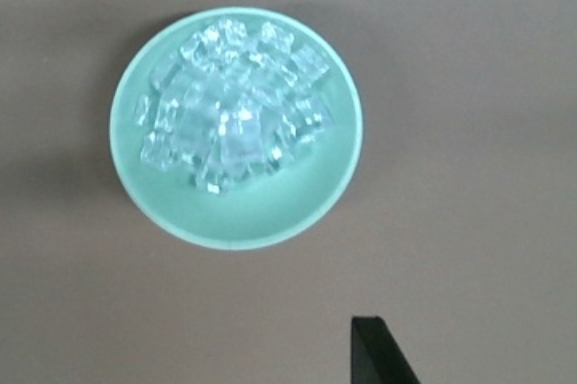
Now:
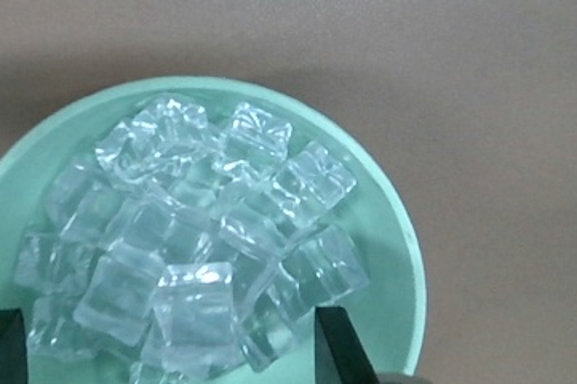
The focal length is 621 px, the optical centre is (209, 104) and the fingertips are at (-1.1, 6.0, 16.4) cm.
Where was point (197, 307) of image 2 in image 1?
[240, 133]
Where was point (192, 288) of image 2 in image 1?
[237, 123]
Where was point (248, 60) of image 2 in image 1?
out of view
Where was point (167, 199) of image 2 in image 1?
[222, 77]
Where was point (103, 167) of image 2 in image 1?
[185, 58]
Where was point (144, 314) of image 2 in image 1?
[208, 140]
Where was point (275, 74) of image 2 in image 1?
[285, 5]
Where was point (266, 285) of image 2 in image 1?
[276, 126]
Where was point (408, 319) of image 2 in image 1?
[351, 148]
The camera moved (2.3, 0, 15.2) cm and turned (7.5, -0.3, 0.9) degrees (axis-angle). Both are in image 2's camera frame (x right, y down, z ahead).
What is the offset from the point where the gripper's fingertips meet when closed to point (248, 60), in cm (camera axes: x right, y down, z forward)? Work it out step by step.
Same point in image 1: out of view, so can't triangulate
Depth by eye ≈ 21.9 cm
Right of the camera = (x - centre x) × depth / focal length = (248 - 209) × 21.9 / 621 = 1.4 cm
Down from the camera = (y - centre y) × depth / focal length = (60 - 104) × 21.9 / 621 = -1.6 cm
From the fingertips = (right, down, depth) - fingertips = (1.4, -1.6, 21.9) - (-1.1, 6.0, 16.4) = (2.5, -7.6, 5.5) cm
Between the fingers? no
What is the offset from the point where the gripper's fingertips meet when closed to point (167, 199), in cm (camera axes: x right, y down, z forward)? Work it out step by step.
Same point in image 1: (222, 77)
Lens distortion: small
Without the rotation = (222, 77) rotated by (-7.5, 0.3, -0.9) degrees = (226, 158)
Disparity in x = 226 - 167 = 59 px
Pixels from centre = 226 - 209 = 17 px
Depth = (focal length × move right - pixels from centre × move ahead) / disparity = (621 × 2.3 - 17 × 15.2) / 59 = (1428.3 - 258.4) / 59 = 1169.9 / 59 = 19.8 cm
Right of the camera = (x - centre x) × depth / focal length = (167 - 209) × 19.8 / 621 = -1.3 cm
Down from the camera = (y - centre y) × depth / focal length = (199 - 104) × 19.8 / 621 = 3.0 cm
From the fingertips = (right, down, depth) - fingertips = (-1.3, 3.0, 19.8) - (-1.1, 6.0, 16.4) = (-0.2, -3.0, 3.4) cm
Between the fingers? no
